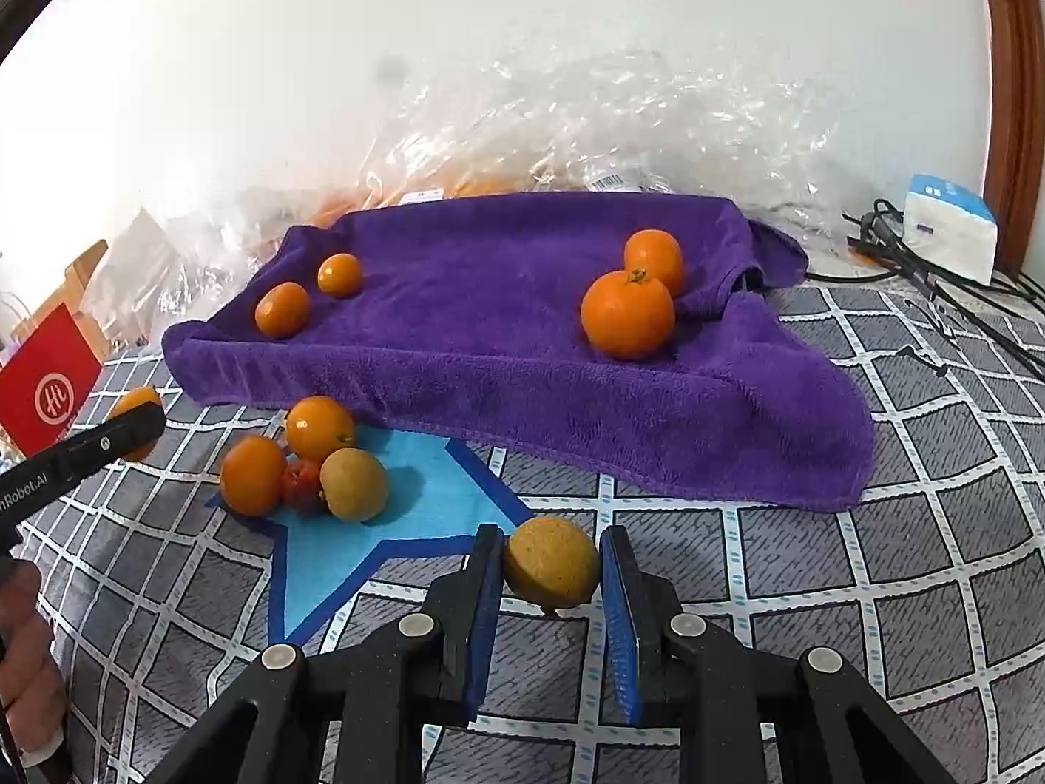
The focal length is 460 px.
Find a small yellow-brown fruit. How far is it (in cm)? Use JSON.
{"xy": [552, 563], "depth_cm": 10.6}
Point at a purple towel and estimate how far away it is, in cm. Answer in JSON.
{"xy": [484, 334], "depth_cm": 23.4}
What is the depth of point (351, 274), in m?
0.289
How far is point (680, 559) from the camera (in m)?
0.136
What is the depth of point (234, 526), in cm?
16.4
